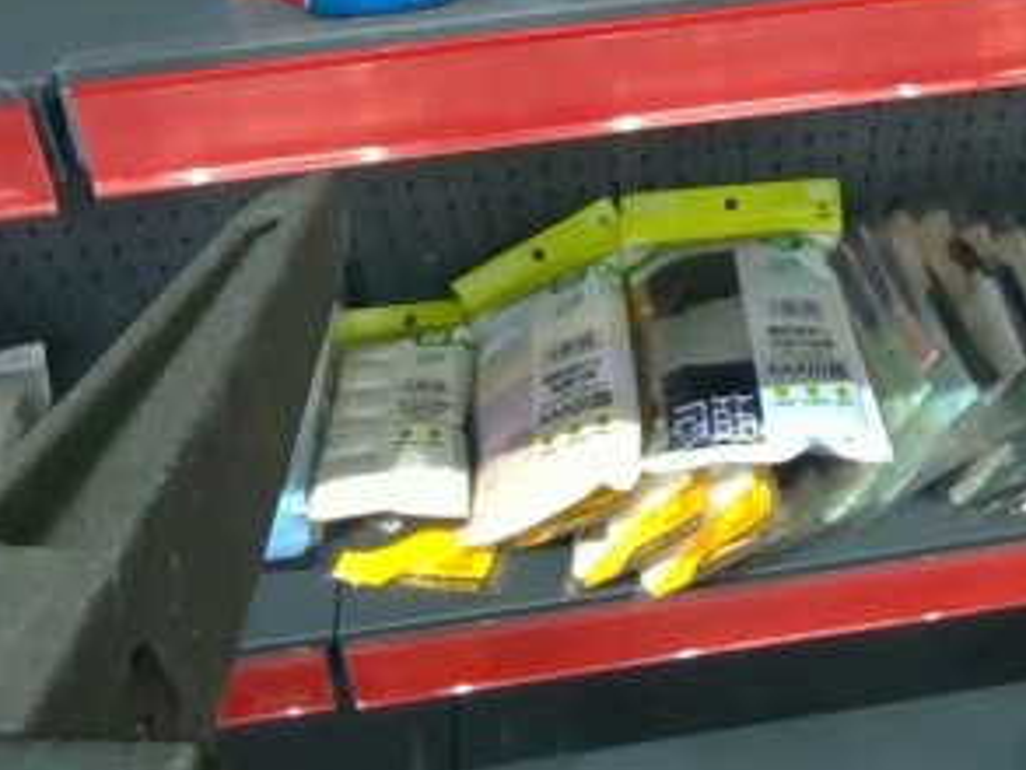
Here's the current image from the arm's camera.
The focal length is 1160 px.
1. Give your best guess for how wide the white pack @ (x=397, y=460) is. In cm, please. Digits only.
8.7
